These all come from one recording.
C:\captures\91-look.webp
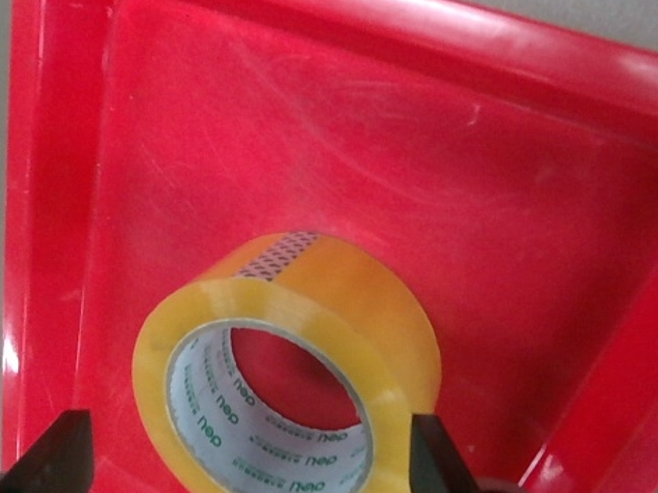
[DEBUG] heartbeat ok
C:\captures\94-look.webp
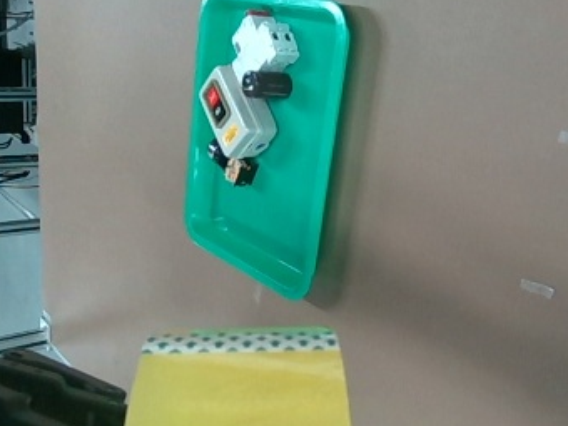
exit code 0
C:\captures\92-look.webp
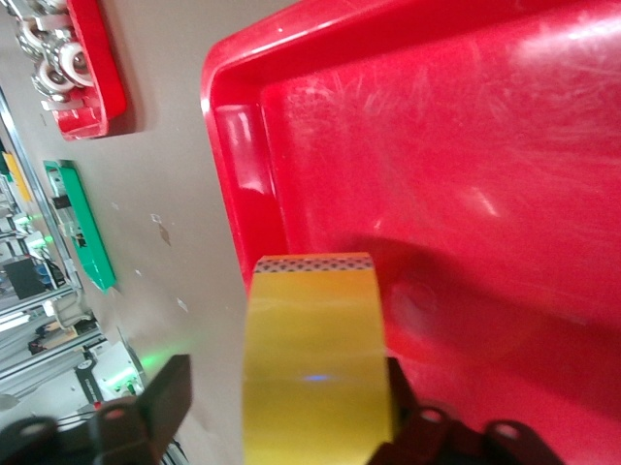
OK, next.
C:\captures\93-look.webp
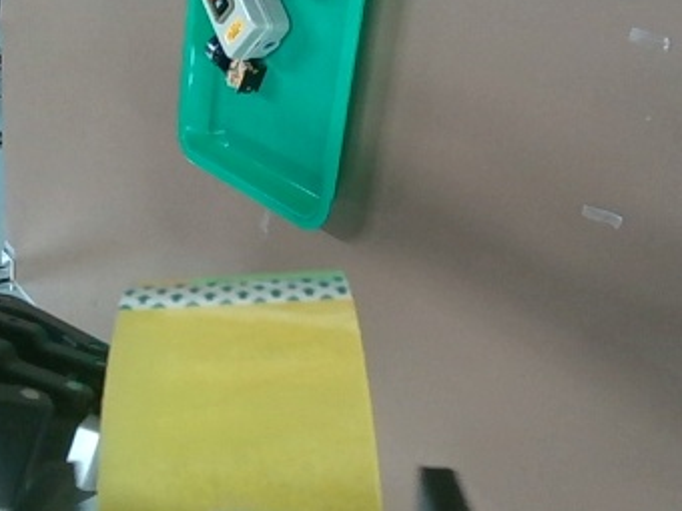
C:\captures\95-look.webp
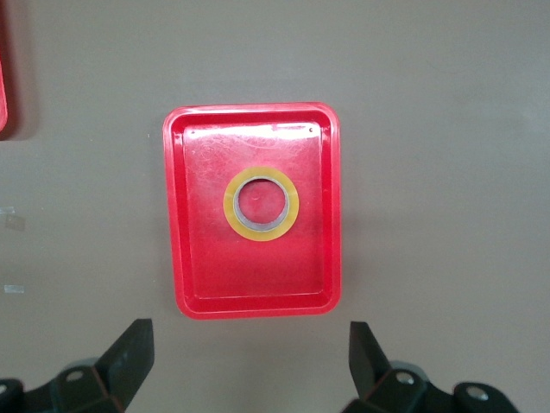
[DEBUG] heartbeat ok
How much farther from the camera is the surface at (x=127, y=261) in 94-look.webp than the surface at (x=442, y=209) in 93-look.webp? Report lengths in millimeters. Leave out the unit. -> 482
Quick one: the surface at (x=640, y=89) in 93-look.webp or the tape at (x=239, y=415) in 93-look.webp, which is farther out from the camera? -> surface at (x=640, y=89) in 93-look.webp
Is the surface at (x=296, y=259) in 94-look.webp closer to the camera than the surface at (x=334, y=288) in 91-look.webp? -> No
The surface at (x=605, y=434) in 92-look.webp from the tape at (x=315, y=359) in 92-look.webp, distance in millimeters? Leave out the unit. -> 116
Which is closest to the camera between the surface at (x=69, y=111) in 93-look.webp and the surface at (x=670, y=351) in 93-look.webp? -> surface at (x=670, y=351) in 93-look.webp
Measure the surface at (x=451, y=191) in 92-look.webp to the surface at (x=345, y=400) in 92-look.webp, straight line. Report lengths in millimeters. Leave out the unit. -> 93
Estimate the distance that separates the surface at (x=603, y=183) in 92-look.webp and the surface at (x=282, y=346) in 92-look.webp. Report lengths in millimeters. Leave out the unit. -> 120
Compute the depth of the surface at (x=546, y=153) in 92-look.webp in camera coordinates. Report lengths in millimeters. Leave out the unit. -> 126
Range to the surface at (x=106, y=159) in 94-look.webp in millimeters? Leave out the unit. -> 1178
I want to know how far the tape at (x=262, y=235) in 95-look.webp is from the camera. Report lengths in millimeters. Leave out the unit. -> 502
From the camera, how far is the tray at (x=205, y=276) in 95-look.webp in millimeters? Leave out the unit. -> 558
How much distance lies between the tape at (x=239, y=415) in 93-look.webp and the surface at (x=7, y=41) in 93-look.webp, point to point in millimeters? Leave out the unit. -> 1366
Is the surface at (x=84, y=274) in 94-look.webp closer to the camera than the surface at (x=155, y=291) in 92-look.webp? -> No
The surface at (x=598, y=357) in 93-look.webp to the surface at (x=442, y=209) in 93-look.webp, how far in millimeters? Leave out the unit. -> 177
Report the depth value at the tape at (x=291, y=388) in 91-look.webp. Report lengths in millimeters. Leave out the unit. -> 247
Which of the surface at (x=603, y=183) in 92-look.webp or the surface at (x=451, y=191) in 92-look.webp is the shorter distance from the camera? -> surface at (x=603, y=183) in 92-look.webp
